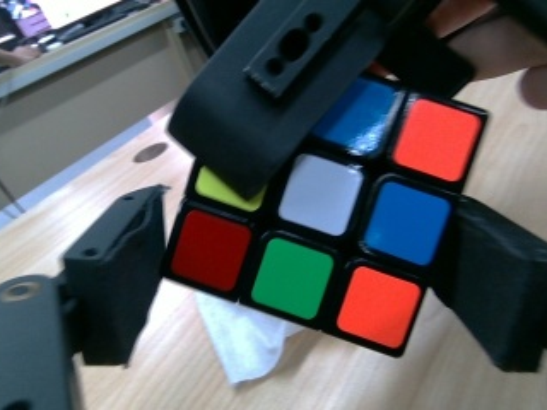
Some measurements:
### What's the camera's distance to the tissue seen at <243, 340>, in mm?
212

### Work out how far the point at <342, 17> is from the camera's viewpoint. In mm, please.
69

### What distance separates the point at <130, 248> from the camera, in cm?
7.3

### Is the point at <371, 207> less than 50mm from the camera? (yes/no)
No.

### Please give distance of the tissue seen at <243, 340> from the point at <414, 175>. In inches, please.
6.5

